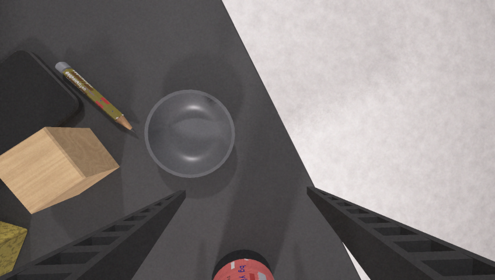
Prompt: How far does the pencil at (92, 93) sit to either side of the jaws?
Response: Left: 14.0 centimetres

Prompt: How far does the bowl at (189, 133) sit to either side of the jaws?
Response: Left: 5.7 centimetres

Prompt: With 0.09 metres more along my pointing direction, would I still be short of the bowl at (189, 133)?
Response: No

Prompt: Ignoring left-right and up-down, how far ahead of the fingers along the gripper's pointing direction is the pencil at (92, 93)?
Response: 4.0 centimetres

